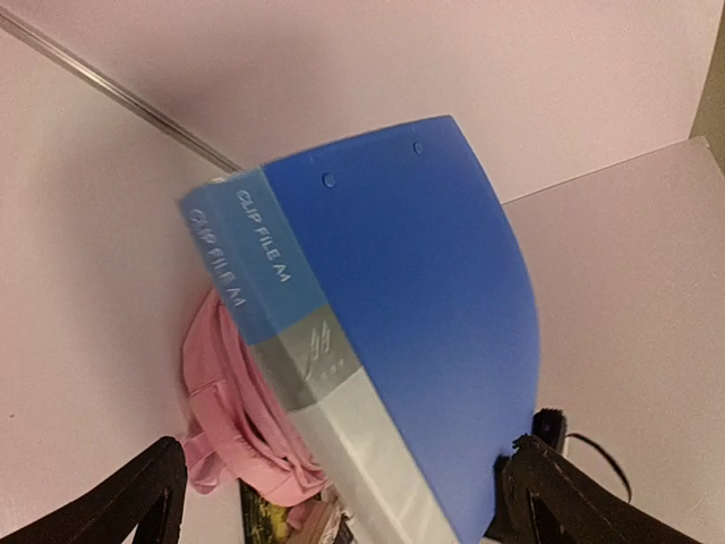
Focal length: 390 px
Query: my fingertips and the file seen at (408, 306): how far apart?
Result: Roughly 14.8 centimeters
